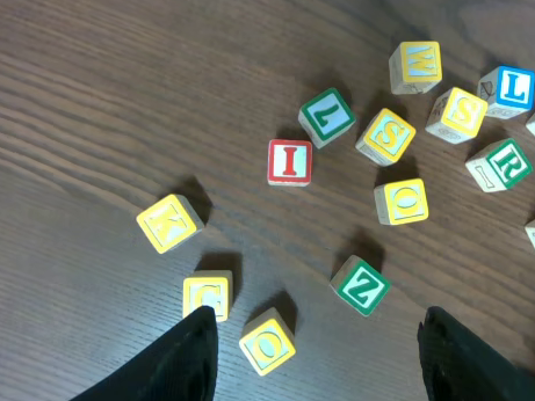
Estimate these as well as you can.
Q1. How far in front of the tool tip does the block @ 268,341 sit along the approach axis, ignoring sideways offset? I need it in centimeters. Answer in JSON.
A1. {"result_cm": 11.6}

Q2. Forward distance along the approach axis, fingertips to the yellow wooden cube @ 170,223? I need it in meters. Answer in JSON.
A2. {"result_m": 0.148}

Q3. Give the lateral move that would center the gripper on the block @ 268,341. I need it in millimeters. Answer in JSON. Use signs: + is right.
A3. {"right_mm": -32}

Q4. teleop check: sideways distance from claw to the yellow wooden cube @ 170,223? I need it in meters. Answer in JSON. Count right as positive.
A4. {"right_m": -0.098}

